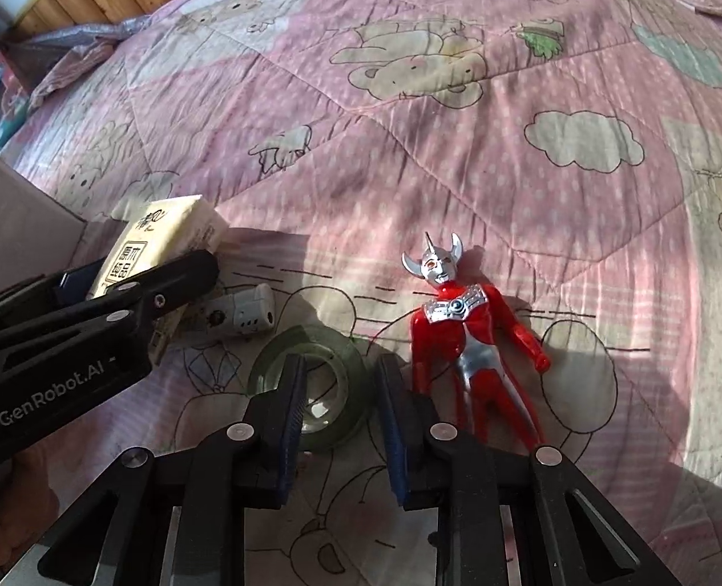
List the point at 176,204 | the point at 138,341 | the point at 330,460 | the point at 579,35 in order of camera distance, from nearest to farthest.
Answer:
1. the point at 138,341
2. the point at 330,460
3. the point at 176,204
4. the point at 579,35

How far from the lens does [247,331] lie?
0.141 metres

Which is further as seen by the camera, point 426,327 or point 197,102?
point 197,102

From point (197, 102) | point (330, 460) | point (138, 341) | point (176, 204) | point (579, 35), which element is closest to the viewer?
point (138, 341)

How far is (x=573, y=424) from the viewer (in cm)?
10.4

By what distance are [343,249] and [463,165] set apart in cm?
6.7

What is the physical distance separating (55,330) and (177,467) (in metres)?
0.059

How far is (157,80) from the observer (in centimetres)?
26.7

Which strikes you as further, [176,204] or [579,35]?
[579,35]

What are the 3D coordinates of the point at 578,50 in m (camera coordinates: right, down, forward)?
(0.150, -0.157, 0.159)

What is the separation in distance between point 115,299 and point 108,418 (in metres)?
0.108

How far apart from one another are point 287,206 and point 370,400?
0.321 feet

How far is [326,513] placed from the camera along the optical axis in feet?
0.370

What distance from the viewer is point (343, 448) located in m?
0.120

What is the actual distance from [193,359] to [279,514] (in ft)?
0.261

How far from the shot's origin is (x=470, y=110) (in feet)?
0.521

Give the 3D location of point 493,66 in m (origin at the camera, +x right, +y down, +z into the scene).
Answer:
(0.081, -0.131, 0.165)

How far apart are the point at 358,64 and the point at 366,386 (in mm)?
193

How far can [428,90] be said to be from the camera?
0.554 feet

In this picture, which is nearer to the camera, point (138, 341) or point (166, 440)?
point (138, 341)

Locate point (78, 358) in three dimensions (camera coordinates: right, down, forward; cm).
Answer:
(-6.9, 1.7, 6.5)

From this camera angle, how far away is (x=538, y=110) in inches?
5.90

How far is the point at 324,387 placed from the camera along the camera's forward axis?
0.130 metres
